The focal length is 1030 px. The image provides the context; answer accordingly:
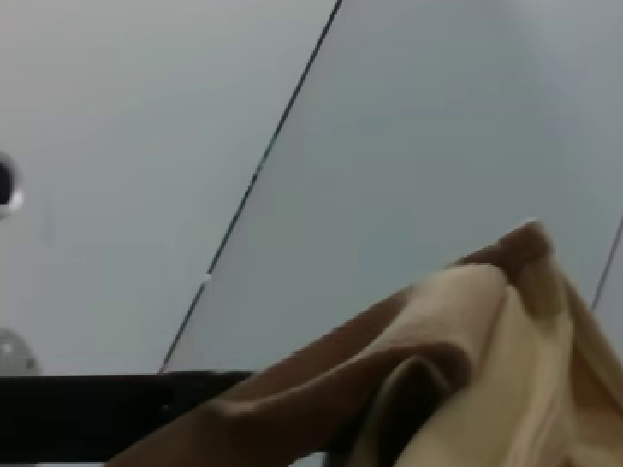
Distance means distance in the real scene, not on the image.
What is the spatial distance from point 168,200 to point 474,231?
11.80 inches

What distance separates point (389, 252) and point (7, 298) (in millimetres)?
317

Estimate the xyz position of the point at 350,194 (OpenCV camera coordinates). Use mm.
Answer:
(34, -35, 927)

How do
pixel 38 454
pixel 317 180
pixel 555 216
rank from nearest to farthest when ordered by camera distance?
pixel 38 454 < pixel 555 216 < pixel 317 180

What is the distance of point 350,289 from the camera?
0.871m

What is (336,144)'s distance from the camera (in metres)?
0.973

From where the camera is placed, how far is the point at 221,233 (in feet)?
3.274

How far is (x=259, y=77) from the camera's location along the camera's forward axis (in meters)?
1.015

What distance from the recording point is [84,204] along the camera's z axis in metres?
0.908

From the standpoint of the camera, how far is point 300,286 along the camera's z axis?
910mm

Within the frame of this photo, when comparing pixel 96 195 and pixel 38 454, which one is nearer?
pixel 38 454

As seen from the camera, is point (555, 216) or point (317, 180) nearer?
point (555, 216)

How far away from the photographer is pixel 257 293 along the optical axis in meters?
0.942

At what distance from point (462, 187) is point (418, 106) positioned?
0.378ft

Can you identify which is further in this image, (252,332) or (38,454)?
(252,332)

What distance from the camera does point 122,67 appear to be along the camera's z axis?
0.925 meters

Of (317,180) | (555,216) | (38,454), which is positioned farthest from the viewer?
(317,180)

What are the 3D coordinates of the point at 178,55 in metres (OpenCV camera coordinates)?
(-0.120, -0.162, 0.959)

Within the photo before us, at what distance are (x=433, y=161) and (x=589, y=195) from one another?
0.532 feet

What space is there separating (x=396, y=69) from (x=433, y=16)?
0.200 feet

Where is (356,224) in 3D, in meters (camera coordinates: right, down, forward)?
(0.040, -0.008, 0.903)

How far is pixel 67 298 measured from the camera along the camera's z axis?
90.4 cm

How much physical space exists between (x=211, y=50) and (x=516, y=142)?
0.312 metres
